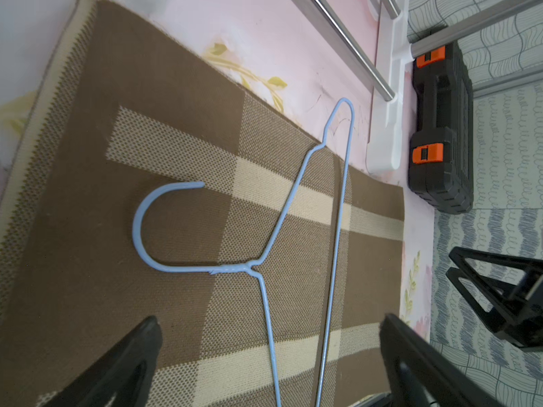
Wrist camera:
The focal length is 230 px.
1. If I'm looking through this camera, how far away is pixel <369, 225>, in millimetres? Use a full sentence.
From the lens, pixel <369, 225> is about 334 millimetres away.
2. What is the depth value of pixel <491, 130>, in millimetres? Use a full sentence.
Measured from the camera, pixel <491, 130> is 659 millimetres away.
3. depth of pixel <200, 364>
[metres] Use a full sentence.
Seen from the camera, pixel <200, 364> lies at a depth of 0.166 metres.
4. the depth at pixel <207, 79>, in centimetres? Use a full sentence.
Pixel <207, 79> lies at roughly 17.2 centimetres from the camera.
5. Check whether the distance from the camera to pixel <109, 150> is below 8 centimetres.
No.
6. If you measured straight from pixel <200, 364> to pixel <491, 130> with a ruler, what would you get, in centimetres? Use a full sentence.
Measured point to point, pixel <200, 364> and pixel <491, 130> are 90.3 centimetres apart.
